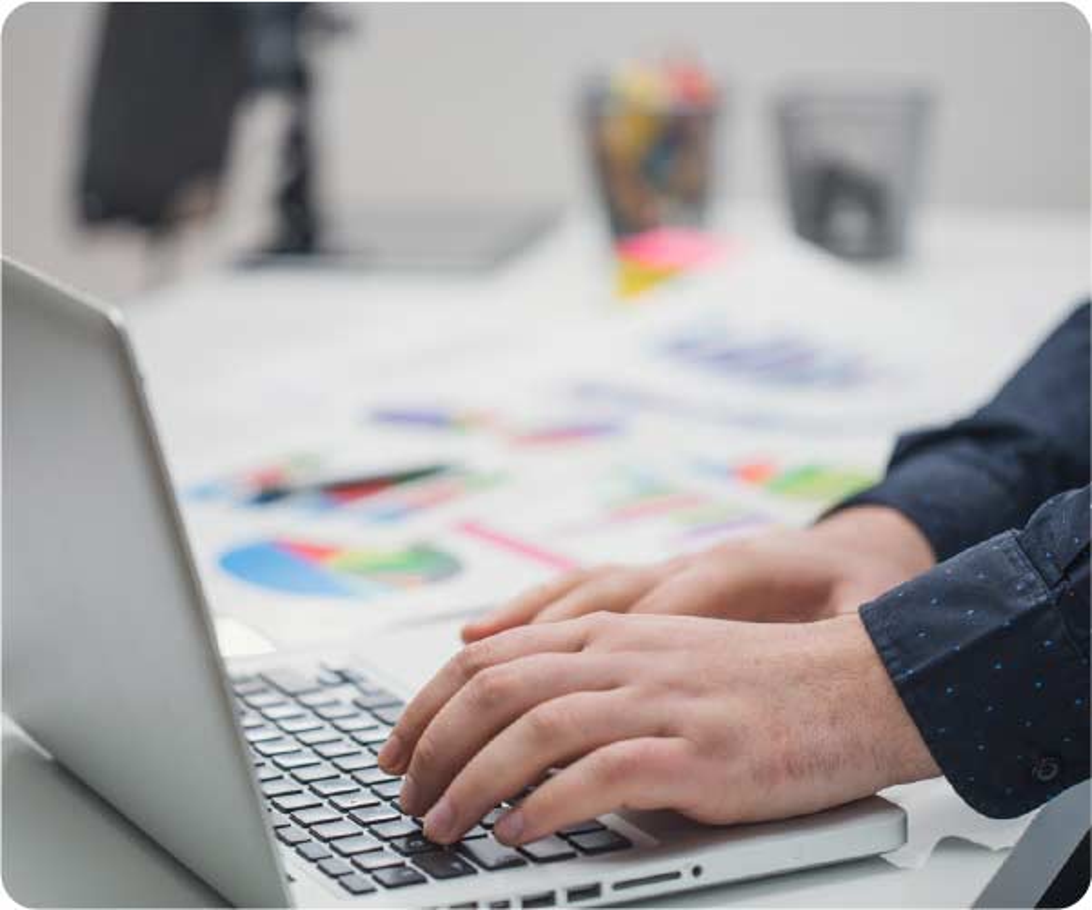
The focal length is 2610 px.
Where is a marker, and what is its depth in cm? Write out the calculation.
Pixel: (346, 484)
Edges: (251, 496), (449, 467)
Size in pixels = √((449 - 251)² + (496 - 467)²) = 200 px
Physical size ≈ 10.0 cm
Distance = focal length · physical size / size in pixels = 2610 · 10.0 / 200 = 130.5 cm
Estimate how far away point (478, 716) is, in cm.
89.7
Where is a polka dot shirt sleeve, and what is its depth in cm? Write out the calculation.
Pixel: (1000, 658)
Edges: (985, 814), (1011, 531)
Size in pixels = √((1011 - 985)² + (814 - 531)²) = 284 px
Physical size ≈ 10.0 cm
Distance = focal length · physical size / size in pixels = 2610 · 10.0 / 284 = 91.9 cm
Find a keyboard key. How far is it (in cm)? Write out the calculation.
Pixel: (600, 841)
Edges: (569, 841), (631, 843)
Size in pixels = √((631 - 569)² + (843 - 841)²) = 62 px
Physical size ≈ 2.1 cm
Distance = focal length · physical size / size in pixels = 2610 · 2.1 / 62 = 88.4 cm
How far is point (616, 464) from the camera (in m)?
1.341
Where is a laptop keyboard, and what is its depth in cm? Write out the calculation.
Pixel: (358, 796)
Edges: (231, 683), (627, 847)
Size in pixels = √((627 - 231)² + (847 - 683)²) = 429 px
Physical size ≈ 15.1 cm
Distance = focal length · physical size / size in pixels = 2610 · 15.1 / 429 = 91.9 cm
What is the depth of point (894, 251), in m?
1.835
